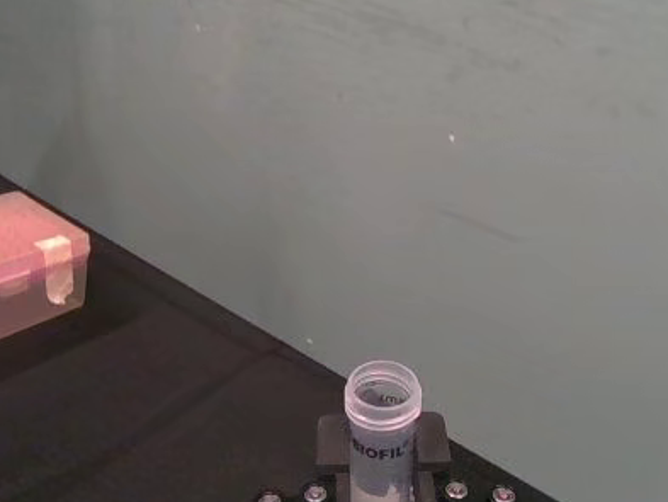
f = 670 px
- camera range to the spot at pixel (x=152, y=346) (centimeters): 44
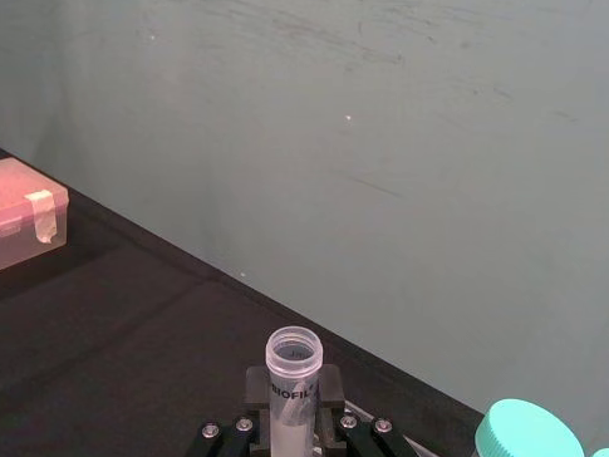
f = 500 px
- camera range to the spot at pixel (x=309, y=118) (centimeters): 75
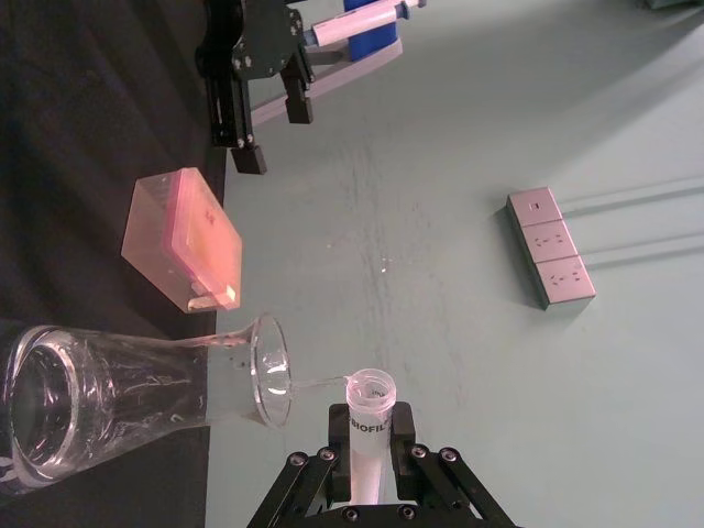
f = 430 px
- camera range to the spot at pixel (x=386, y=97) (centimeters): 114
